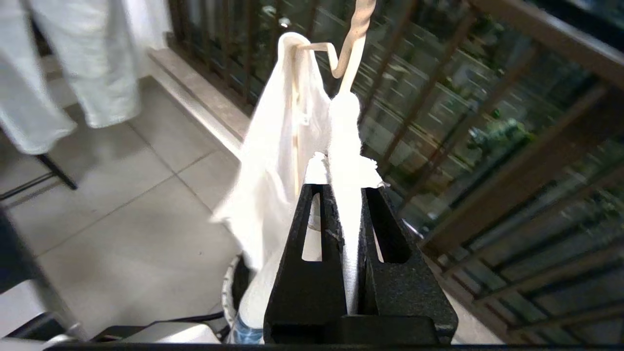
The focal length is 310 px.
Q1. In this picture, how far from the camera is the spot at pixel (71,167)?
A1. Close to 140.1 cm.

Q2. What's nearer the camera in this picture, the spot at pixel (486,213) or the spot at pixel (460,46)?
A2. Pretty sure it's the spot at pixel (460,46).

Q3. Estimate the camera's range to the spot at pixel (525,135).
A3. I'd estimate 65.3 cm.

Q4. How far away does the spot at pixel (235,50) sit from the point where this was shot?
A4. Estimated at 122.2 cm.

